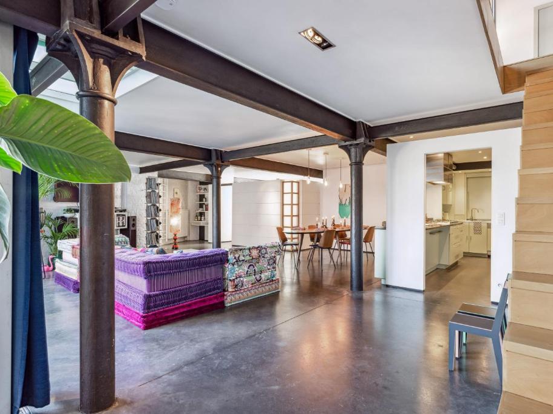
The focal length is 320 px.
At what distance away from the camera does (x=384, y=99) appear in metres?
3.87

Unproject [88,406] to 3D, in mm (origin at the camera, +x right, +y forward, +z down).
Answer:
(-1205, 2045, 1284)

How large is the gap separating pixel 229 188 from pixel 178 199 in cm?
229

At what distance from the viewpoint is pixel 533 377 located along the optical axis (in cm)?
133

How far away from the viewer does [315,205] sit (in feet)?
35.2

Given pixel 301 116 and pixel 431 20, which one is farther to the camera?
pixel 301 116

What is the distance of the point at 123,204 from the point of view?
1056 cm

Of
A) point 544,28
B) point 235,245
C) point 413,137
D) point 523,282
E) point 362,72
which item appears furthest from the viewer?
point 235,245

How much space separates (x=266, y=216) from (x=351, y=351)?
777cm

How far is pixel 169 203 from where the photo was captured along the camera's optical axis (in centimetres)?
1198

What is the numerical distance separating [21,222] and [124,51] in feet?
4.07

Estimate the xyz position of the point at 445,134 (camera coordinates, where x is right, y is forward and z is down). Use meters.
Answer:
(3.24, 5.98, -1.39)

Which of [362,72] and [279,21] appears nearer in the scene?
[279,21]

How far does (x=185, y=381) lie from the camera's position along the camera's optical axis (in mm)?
2483

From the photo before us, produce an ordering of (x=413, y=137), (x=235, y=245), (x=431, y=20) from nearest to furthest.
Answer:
(x=431, y=20), (x=413, y=137), (x=235, y=245)

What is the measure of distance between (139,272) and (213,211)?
408cm

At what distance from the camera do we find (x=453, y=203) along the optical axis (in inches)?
360

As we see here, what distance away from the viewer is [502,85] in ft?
11.4

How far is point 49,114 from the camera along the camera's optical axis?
55 cm

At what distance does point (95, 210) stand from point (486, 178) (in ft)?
33.0

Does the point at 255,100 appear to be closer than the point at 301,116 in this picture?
Yes

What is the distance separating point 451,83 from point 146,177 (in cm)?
963

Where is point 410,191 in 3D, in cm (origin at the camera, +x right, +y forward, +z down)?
(221, 519, -25)
